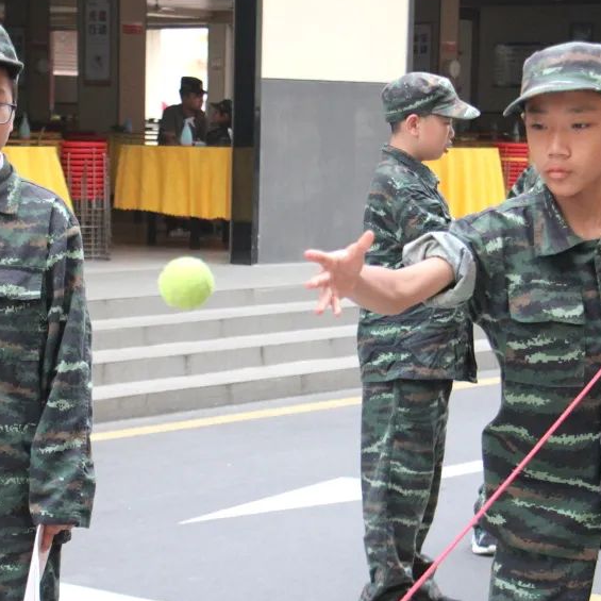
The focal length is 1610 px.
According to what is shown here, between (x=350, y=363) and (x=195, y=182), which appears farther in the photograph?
(x=195, y=182)

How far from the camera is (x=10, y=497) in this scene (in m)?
3.86

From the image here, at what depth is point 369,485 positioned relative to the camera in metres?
5.98

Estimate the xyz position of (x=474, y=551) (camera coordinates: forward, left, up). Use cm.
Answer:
(724, -79, -113)

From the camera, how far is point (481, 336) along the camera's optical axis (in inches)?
528

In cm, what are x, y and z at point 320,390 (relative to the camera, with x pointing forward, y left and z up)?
(1171, -15, -66)

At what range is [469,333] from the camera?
575cm

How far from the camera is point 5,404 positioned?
153 inches

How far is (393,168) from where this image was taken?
590 centimetres

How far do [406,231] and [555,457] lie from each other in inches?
86.7

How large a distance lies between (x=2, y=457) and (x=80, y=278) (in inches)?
19.0

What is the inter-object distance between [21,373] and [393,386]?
7.37ft

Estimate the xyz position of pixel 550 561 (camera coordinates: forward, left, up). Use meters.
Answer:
(3.70, -0.58, -0.60)

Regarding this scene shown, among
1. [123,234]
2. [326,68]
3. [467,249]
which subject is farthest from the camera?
[123,234]

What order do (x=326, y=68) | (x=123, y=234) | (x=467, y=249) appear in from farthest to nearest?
(x=123, y=234)
(x=326, y=68)
(x=467, y=249)

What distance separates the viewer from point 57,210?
3.99 meters

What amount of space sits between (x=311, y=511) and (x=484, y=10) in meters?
30.0

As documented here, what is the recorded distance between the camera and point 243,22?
48.7 ft

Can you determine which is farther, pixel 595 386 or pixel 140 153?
pixel 140 153

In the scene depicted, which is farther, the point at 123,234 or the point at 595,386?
the point at 123,234

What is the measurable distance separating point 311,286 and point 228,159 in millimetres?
13084

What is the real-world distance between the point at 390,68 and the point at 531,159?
480 inches

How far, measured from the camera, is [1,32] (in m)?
3.91
